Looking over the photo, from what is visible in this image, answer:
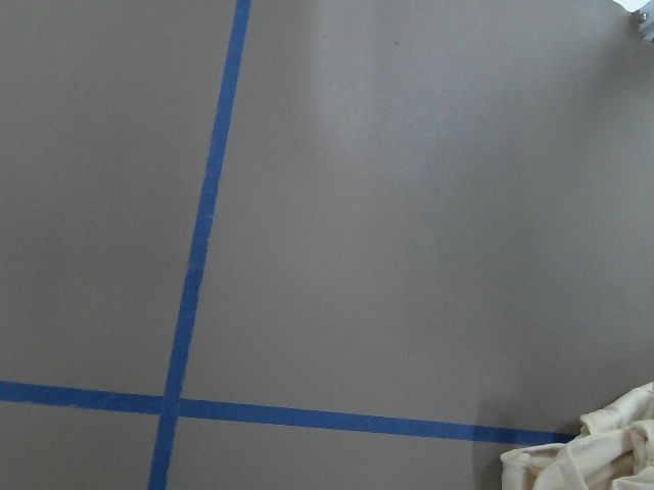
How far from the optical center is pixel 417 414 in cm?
30.8

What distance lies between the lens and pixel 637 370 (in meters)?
0.36

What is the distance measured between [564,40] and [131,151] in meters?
0.38

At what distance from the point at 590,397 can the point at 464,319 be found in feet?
0.38

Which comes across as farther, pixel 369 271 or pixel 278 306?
pixel 369 271

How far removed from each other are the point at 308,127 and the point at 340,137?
0.080 feet

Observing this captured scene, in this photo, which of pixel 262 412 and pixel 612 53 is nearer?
pixel 262 412

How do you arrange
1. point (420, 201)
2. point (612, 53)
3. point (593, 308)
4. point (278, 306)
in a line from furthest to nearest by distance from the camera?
point (612, 53)
point (593, 308)
point (420, 201)
point (278, 306)

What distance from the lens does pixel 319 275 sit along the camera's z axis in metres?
0.31

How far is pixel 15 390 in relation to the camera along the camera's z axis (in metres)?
0.25

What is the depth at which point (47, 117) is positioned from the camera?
0.925 ft

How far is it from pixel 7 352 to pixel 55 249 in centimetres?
6.0

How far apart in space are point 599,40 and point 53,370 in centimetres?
50.6

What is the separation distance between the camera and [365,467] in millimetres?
291

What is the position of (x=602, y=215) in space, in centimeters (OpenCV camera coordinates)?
(22.6, -2.6, 39.0)

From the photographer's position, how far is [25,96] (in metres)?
0.28

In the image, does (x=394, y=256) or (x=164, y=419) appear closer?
(x=164, y=419)

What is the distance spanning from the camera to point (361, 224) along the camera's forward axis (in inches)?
12.83

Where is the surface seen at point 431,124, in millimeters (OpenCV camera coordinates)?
(79, -94, 361)

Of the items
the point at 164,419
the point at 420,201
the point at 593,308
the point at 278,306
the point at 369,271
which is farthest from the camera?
the point at 593,308

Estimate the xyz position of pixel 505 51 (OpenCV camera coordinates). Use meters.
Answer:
(0.149, -0.165, 0.398)

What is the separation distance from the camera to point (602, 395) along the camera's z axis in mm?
351

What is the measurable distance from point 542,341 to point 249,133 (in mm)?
255
